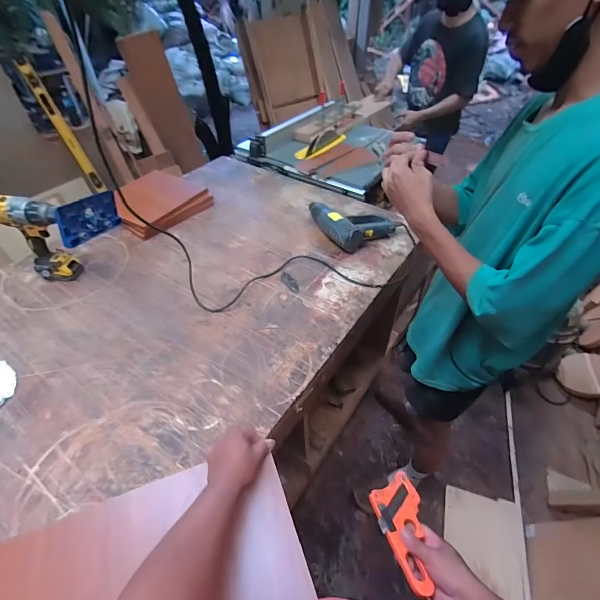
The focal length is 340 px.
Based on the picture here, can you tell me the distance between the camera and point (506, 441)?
151.5 cm

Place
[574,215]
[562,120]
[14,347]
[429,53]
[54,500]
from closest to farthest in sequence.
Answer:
[574,215] → [562,120] → [54,500] → [14,347] → [429,53]

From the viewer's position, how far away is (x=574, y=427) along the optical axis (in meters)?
1.514

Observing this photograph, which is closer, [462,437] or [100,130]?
[462,437]

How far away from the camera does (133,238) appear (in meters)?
1.116

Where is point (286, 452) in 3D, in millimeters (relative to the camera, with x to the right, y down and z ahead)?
(-43, 493, 1103)

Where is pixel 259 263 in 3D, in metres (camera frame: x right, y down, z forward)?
(-0.121, -0.109, 1.017)

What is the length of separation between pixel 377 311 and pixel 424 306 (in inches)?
6.05

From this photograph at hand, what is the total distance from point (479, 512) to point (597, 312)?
1402 millimetres

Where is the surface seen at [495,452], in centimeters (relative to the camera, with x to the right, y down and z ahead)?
(82.6, 64.5, 144.0)

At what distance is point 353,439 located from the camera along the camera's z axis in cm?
147.1

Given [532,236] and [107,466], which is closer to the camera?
[532,236]

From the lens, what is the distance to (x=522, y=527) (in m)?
1.250

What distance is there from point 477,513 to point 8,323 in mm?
1615

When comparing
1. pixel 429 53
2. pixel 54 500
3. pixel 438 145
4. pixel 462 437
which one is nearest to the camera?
pixel 54 500

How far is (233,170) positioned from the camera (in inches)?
55.92

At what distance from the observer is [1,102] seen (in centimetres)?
152.7

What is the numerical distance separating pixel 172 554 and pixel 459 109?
84.56 inches

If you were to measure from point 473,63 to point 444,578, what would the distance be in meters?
2.077

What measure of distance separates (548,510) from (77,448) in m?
1.628

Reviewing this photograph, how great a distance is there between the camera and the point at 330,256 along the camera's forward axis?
1042 mm

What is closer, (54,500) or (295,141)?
(54,500)

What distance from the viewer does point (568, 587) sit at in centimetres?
102.4
